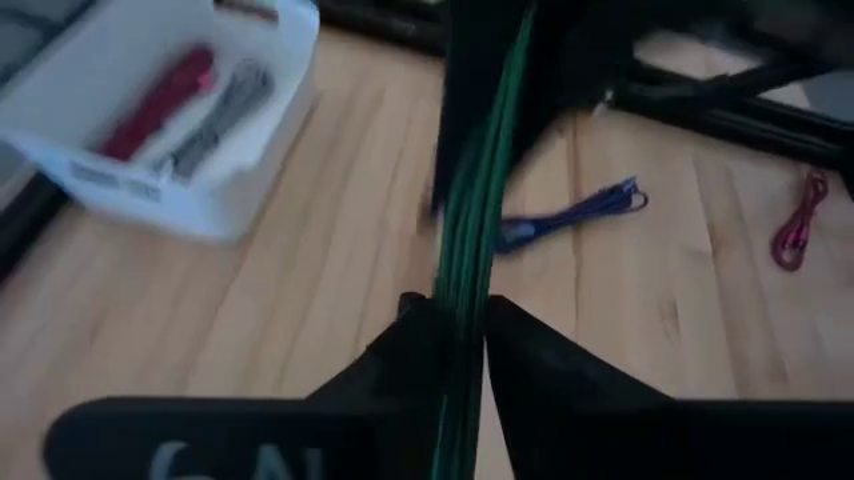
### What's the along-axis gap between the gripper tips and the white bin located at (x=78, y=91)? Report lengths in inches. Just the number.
8.1

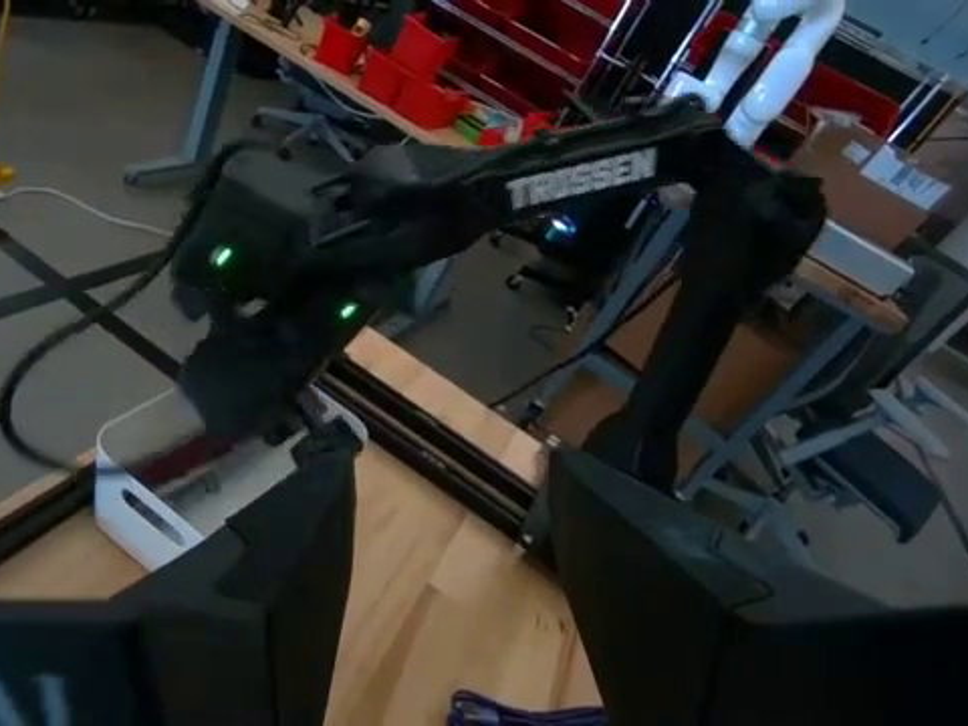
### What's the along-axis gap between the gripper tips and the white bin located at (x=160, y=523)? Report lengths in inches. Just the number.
11.2

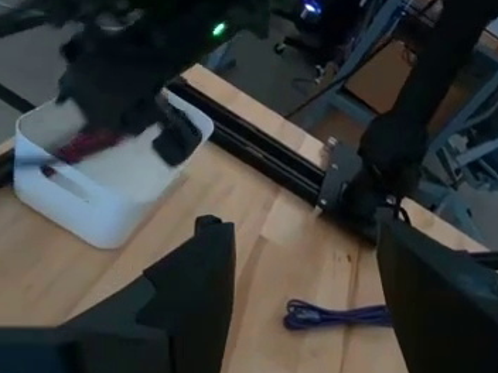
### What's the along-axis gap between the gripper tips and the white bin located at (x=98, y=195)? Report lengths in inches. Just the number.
10.6

